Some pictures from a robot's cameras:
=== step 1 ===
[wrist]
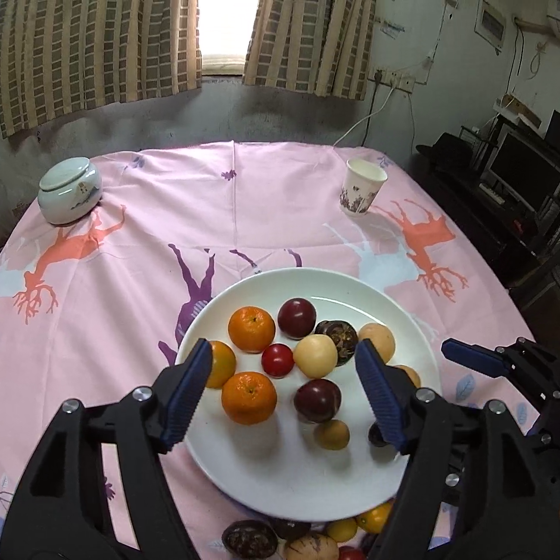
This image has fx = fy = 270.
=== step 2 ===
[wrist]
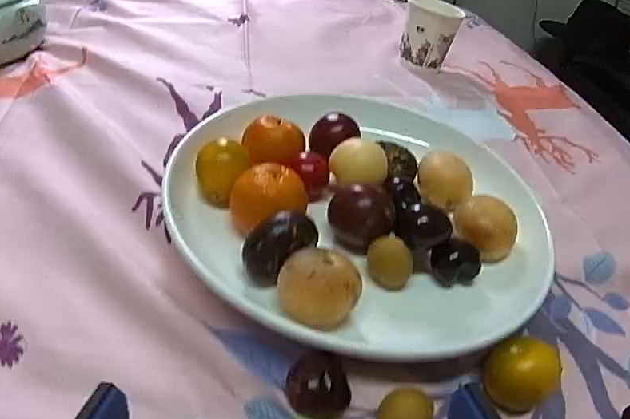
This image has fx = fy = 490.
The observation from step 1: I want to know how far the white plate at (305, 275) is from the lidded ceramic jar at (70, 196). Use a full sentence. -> The straight-line distance between the white plate at (305, 275) and the lidded ceramic jar at (70, 196) is 40cm.
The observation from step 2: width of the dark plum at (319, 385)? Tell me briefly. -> The estimated width of the dark plum at (319, 385) is 3cm.
